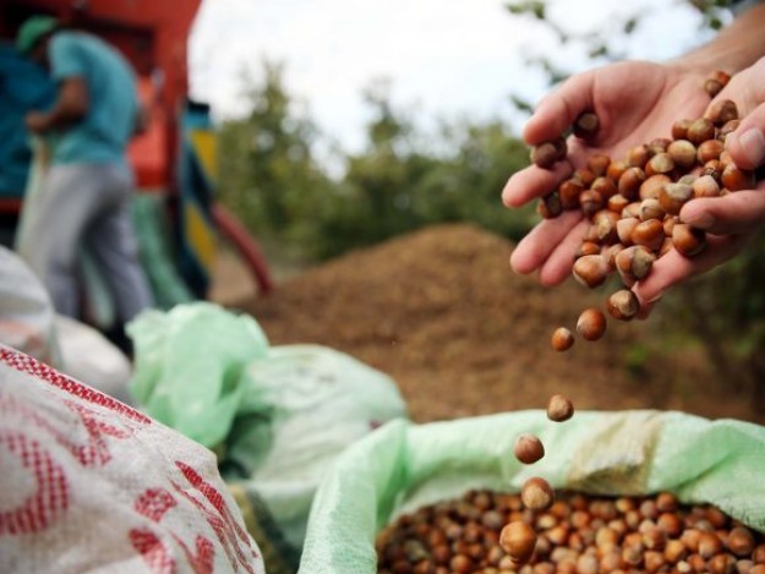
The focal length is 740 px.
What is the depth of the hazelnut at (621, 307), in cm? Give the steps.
Edge pixels: (606, 305), (640, 305)
Actual span ≈ 2.1 cm
Span in pixels = 640 - 606 = 34 px
Distance from the camera = focal length × actual span / span in pixels = 740 × 2.1 / 34 = 45.7 cm
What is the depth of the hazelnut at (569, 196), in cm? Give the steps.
Edge pixels: (571, 178), (571, 209)
Actual span ≈ 2.3 cm
Span in pixels = 209 - 178 = 31 px
Distance from the camera = focal length × actual span / span in pixels = 740 × 2.3 / 31 = 54.9 cm
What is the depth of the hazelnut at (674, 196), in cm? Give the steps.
Edge pixels: (659, 196), (693, 196)
Actual span ≈ 2.2 cm
Span in pixels = 693 - 659 = 34 px
Distance from the camera = focal length × actual span / span in pixels = 740 × 2.2 / 34 = 47.9 cm
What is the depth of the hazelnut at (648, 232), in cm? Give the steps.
Edge pixels: (631, 234), (664, 234)
Actual span ≈ 2.0 cm
Span in pixels = 664 - 631 = 33 px
Distance from the camera = focal length × actual span / span in pixels = 740 × 2.0 / 33 = 44.8 cm
